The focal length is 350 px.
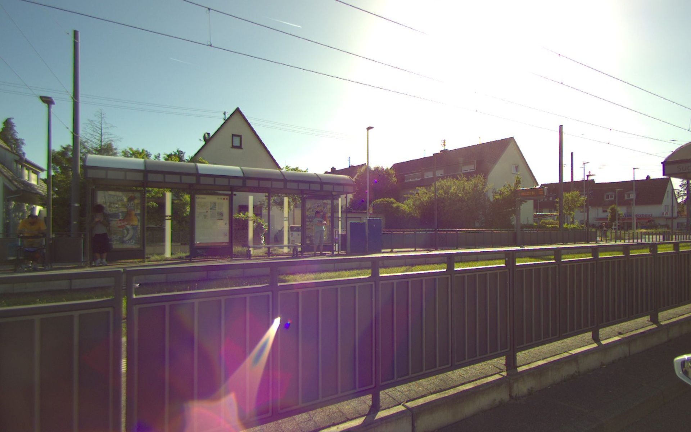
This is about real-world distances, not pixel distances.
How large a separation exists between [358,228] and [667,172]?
9997 mm

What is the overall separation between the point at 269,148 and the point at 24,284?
2150 centimetres

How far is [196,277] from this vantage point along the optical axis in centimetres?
871

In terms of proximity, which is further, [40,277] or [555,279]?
[40,277]

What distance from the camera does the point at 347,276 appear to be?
29.3 ft

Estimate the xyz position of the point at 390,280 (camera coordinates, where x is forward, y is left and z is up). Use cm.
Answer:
(843, -101, -142)

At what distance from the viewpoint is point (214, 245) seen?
41.0 ft

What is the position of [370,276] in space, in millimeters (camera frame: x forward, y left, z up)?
(8915, -557, -1401)

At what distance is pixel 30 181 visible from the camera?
24551 mm

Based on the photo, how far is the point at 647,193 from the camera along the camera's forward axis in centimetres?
7111

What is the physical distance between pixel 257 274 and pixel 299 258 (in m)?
2.10

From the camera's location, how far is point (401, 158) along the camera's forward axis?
198 ft

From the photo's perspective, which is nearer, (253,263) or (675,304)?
(675,304)

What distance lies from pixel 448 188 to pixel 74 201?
27027 mm

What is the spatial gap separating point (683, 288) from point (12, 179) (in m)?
28.9

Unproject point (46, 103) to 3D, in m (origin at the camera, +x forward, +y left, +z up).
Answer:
(10.23, 8.71, 3.19)

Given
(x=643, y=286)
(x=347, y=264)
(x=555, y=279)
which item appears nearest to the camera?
(x=555, y=279)

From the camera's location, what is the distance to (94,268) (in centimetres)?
858

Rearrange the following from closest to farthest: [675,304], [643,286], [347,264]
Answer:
[643,286] < [675,304] < [347,264]

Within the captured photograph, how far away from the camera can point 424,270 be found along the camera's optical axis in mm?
10112

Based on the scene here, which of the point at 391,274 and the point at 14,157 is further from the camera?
the point at 14,157

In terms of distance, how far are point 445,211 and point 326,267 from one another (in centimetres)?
2343

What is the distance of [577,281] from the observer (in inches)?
144
